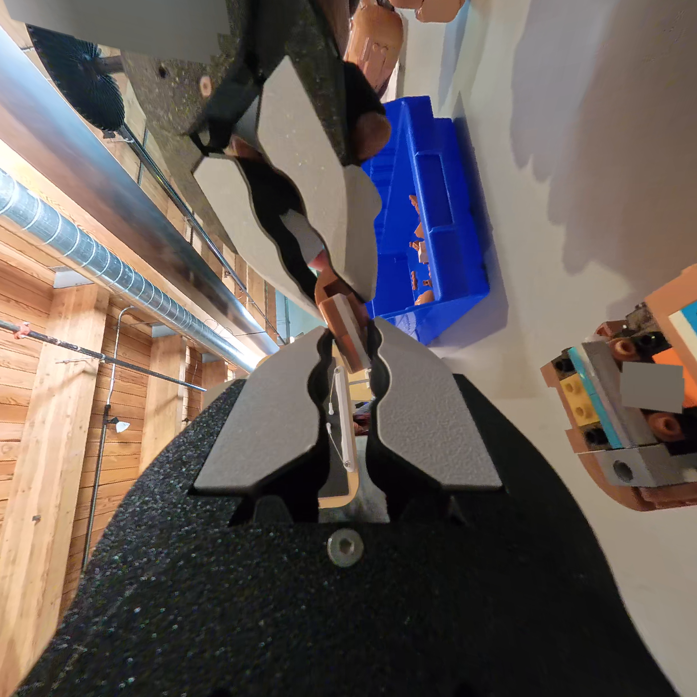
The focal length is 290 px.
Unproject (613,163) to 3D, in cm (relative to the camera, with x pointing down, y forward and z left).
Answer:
(-8.4, 13.3, -12.1)

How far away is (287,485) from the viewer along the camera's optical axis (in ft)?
0.221

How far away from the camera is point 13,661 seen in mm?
1747

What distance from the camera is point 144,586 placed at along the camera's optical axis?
46 millimetres

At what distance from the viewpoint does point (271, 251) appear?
0.136 meters

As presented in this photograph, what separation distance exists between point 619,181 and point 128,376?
411.4 centimetres

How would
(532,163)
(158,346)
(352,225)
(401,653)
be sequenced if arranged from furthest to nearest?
1. (158,346)
2. (532,163)
3. (352,225)
4. (401,653)

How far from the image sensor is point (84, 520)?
2577mm

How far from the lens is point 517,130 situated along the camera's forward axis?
19.7 centimetres

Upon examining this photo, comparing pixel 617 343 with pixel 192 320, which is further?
pixel 192 320

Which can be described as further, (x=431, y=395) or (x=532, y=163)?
(x=532, y=163)

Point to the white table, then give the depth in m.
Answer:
(565, 113), 0.156 m

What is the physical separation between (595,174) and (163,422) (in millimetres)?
4093

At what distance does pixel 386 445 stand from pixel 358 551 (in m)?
0.025

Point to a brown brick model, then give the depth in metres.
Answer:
(603, 407), 0.089 metres

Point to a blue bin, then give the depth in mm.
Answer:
(464, 233), 257 mm

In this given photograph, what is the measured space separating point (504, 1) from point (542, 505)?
30.3 centimetres

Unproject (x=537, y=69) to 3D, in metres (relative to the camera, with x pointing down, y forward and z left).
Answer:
(-0.164, 0.172, -0.111)

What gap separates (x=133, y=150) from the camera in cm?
324.6

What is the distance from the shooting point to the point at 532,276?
0.198 metres
